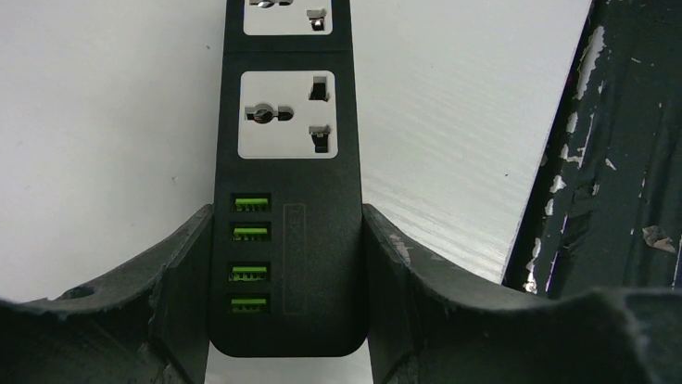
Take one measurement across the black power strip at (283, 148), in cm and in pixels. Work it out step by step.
Actual size ≈ 4.7 cm
Endpoints: (218, 148), (358, 148)
Size in pixels = 358 - 218 = 140 px
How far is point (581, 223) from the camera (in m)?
0.181
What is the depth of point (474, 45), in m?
0.208
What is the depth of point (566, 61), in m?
0.206
